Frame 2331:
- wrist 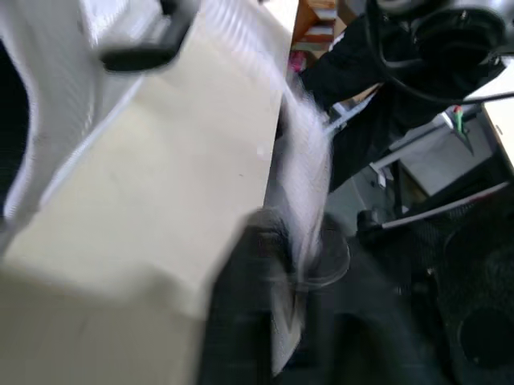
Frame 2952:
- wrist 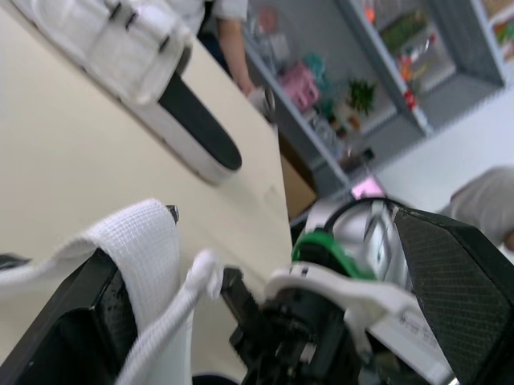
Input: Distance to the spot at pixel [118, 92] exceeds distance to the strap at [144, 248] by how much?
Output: 18.2 centimeters
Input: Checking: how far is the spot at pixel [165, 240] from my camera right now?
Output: 8.7 centimeters
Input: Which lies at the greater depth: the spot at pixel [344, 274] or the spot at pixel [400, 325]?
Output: The spot at pixel [344, 274]
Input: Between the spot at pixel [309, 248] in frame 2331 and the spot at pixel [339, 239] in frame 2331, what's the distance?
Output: 0.7 centimeters
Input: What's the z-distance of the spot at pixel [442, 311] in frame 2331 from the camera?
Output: 21.1 centimeters
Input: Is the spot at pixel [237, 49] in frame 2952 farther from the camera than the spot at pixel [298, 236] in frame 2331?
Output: Yes
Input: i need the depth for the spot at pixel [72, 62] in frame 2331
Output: 9.3 centimeters
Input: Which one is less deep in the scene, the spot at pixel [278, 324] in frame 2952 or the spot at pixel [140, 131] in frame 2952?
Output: The spot at pixel [278, 324] in frame 2952
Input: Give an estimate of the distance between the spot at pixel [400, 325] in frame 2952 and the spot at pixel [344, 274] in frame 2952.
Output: 3.8 centimeters
